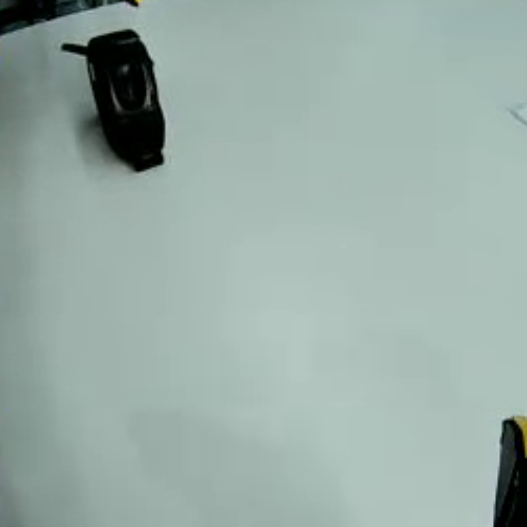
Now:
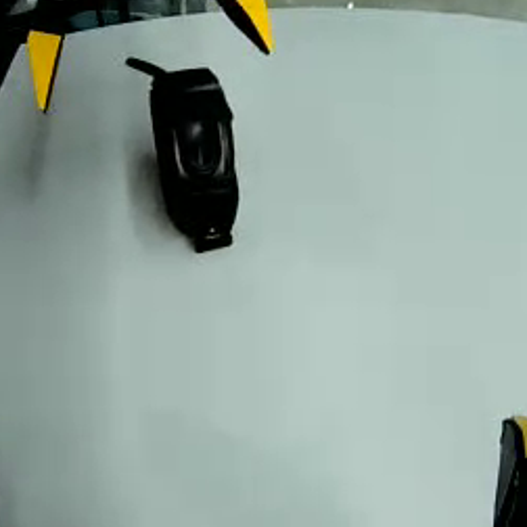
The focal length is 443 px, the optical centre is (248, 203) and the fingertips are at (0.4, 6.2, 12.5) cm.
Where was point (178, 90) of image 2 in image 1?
[108, 43]
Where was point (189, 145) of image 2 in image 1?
[120, 81]
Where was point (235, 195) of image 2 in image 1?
[161, 121]
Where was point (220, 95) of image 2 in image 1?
[142, 46]
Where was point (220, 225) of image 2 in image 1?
[152, 146]
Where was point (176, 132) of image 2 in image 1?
[111, 77]
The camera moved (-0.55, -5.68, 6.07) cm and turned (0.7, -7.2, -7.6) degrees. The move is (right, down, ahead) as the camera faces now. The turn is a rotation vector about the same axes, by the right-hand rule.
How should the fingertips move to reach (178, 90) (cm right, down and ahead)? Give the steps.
Same point in image 1: (108, 43)
Lens distortion: too large to triangulate
Estimated depth ≈ 26.5 cm
Right of the camera ≈ -4.3 cm
Down from the camera ≈ -7.0 cm
Offset = (right, down, depth) - fingertips = (-4.3, -7.0, 26.5) - (0.4, 6.2, 12.5) = (-4.7, -13.2, 14.0) cm
Between the fingers? no
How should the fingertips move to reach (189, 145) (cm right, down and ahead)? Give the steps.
Same point in image 1: (120, 81)
Lens distortion: too large to triangulate
Estimated depth ≈ 25.9 cm
Right of the camera = (x - centre x) × depth / focal length = (189 - 248) × 25.9 / 443 = -3.4 cm
Down from the camera = (y - centre y) × depth / focal length = (145 - 203) × 25.9 / 443 = -3.4 cm
Offset = (right, down, depth) - fingertips = (-3.4, -3.4, 25.9) - (0.4, 6.2, 12.5) = (-3.8, -9.6, 13.4) cm
Between the fingers? no
